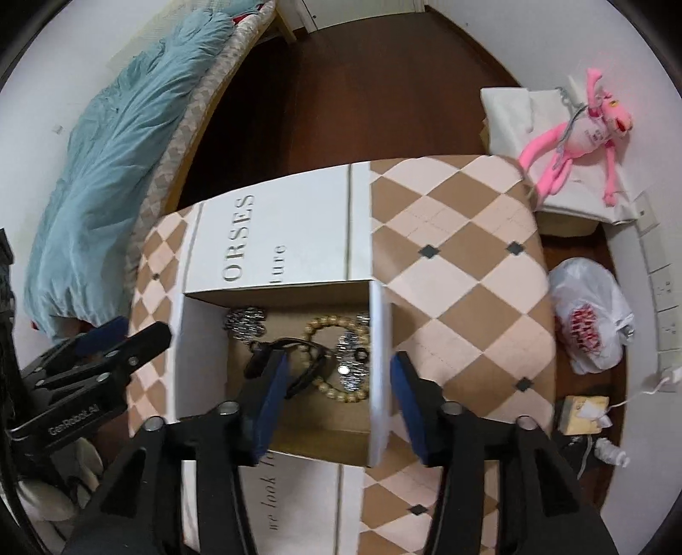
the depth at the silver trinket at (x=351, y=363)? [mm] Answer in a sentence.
The silver trinket at (x=351, y=363) sits 218 mm from the camera.

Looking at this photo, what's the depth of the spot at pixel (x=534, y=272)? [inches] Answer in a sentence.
Seen from the camera, the spot at pixel (x=534, y=272) lies at a depth of 7.4 in.

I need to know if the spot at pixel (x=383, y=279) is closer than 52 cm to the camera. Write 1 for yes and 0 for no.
1

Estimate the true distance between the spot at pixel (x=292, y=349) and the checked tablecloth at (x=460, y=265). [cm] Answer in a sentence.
The segment joining the spot at pixel (x=292, y=349) and the checked tablecloth at (x=460, y=265) has a length of 17.1 cm.

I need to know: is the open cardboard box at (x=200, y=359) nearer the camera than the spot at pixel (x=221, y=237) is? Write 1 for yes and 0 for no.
1

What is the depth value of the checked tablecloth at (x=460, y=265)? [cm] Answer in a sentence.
In this image, the depth of the checked tablecloth at (x=460, y=265) is roughly 21.2 cm.

